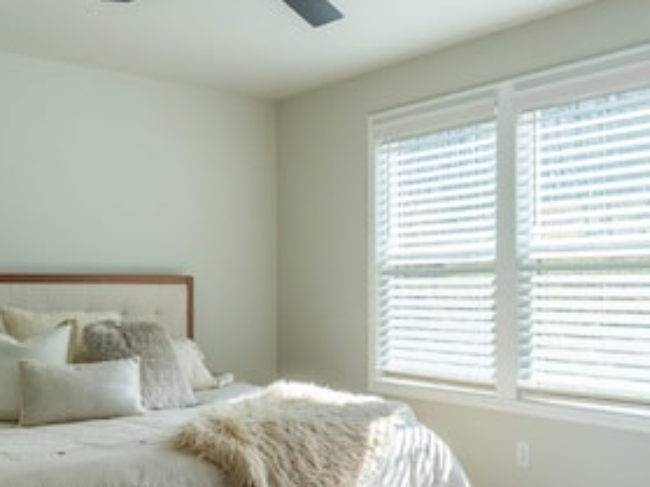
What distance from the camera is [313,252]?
5.10 metres

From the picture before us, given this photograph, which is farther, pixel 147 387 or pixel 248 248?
pixel 248 248

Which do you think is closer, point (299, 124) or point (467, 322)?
point (467, 322)

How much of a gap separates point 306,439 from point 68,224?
2.46m

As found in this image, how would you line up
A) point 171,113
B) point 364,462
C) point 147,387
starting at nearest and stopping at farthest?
1. point 364,462
2. point 147,387
3. point 171,113

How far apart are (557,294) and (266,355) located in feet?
7.40

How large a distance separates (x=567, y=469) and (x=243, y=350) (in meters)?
2.34

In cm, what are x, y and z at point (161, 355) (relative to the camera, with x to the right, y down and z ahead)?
(-75, 52, 360)

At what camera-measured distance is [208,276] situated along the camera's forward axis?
198 inches

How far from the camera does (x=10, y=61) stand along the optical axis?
4320 millimetres

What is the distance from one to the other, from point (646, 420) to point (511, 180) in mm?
1302

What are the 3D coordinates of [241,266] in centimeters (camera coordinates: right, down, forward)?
(-56, 16, 520)

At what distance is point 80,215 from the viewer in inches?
179

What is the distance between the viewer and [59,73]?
4494 millimetres

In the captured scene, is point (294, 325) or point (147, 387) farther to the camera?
point (294, 325)

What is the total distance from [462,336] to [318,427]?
5.41 feet

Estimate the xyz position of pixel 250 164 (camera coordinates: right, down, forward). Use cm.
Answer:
(-50, -52, 528)

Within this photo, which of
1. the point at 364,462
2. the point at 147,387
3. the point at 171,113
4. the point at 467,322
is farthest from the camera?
the point at 171,113

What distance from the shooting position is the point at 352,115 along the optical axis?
484 centimetres

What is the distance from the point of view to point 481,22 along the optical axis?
3862 millimetres

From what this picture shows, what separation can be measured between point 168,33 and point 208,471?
242 cm

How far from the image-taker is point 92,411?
10.3ft

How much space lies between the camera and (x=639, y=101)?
343 centimetres
